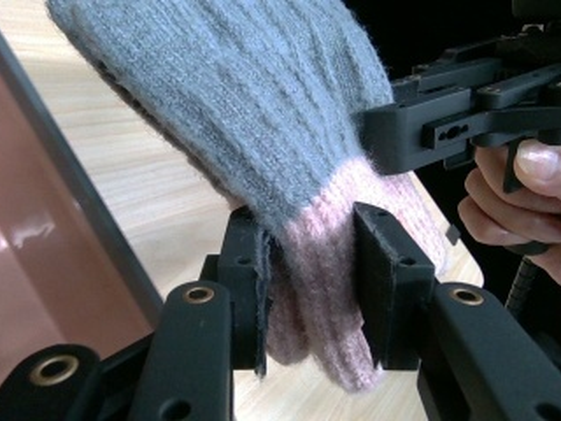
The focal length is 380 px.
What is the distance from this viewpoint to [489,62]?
0.586ft

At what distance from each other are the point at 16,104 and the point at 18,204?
0.171ft

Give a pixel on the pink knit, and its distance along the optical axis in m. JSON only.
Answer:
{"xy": [316, 264], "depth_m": 0.093}

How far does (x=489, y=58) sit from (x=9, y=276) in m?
0.265

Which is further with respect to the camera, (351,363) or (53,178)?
(53,178)

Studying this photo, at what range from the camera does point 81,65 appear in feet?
0.954

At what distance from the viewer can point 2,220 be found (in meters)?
0.199

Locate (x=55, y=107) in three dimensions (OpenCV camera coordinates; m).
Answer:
(-0.156, -0.071, 0.259)

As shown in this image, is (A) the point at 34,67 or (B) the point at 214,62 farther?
(A) the point at 34,67

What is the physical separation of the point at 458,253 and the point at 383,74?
0.498 meters

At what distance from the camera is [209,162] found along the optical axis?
87 mm

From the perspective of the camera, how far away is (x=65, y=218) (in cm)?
16.1

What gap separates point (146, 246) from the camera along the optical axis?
0.254m

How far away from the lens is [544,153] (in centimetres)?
15.5

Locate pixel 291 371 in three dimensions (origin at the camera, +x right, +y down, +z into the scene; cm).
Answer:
(0.8, 11.8, 28.0)

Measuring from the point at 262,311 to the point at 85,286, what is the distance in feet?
0.398

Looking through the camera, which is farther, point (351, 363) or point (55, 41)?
point (55, 41)

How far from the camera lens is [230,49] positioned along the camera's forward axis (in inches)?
3.76
